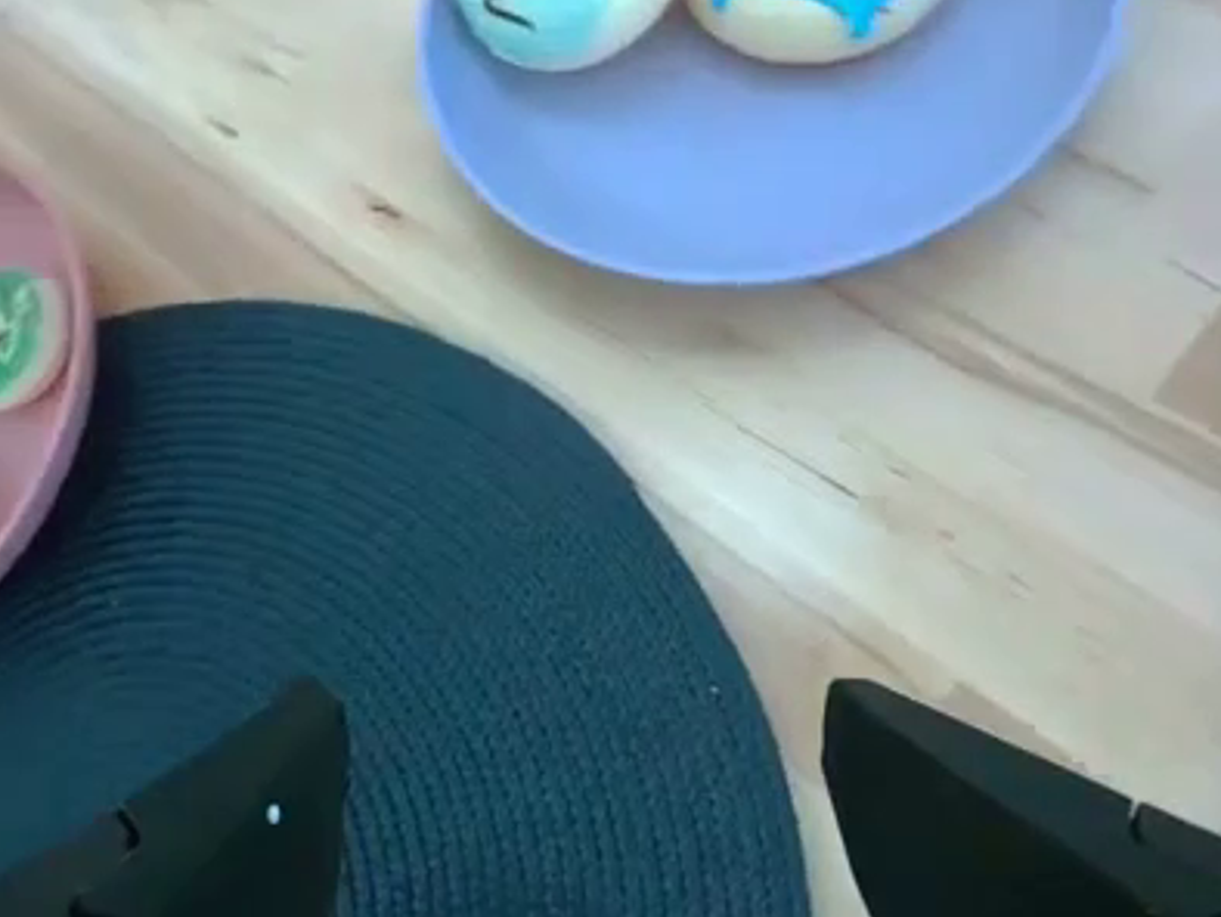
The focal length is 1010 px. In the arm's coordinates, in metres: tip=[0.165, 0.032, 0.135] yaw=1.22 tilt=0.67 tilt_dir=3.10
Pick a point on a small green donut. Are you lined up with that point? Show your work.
Small green donut: at (4, 336)
Where the gripper would land if lowered vertically: (671, 781)
Error right in the image ≈ -0.203 m
Error up in the image ≈ 0.139 m
Image right, in the arm's axes = (cos(yaw), sin(yaw)) = (cos(1.22), sin(1.22)) = (0.344, 0.939)
Image up, in the arm's axes = (-sin(yaw), cos(yaw)) = (-0.939, 0.344)
Move = error right × image right + error up × image up = -0.203 × (0.344, 0.939) + 0.139 × (-0.939, 0.344) = (-0.200, -0.143) m
Goal = tip + move = (0.165, 0.032) + (-0.200, -0.143) = (-0.035, -0.111) m
Length of the move = √((-0.200)² + (-0.143)²) = 0.246 m
Lined up (within 0.02 m)? 0.246 ≥ 0.02, so no
